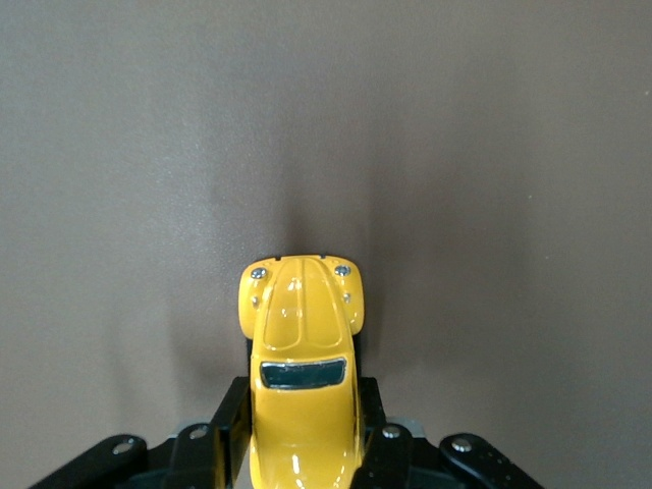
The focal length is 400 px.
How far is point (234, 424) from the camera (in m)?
0.128
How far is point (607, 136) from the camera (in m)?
0.156
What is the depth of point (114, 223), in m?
0.146
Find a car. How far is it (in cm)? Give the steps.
Pixel: (300, 303)
Edge pixels: (250, 371), (356, 371)
Size in pixels = 356 − 250 = 106 px
Real size ≈ 3.6 cm
Distance from the camera = focal length × real size ÷ size in pixels = 400 × 3.6 ÷ 106 = 13.6 cm
